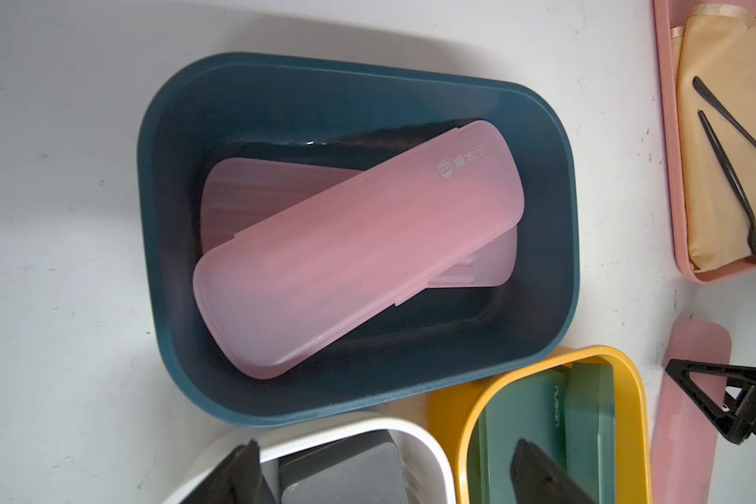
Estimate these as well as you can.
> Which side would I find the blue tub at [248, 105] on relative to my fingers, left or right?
Left.
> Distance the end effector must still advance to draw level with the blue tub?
About 13.0 cm, forward only.
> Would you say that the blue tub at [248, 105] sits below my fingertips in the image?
No.
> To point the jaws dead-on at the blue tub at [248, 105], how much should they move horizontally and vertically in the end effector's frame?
It's 7.4 cm left and 8.8 cm up.
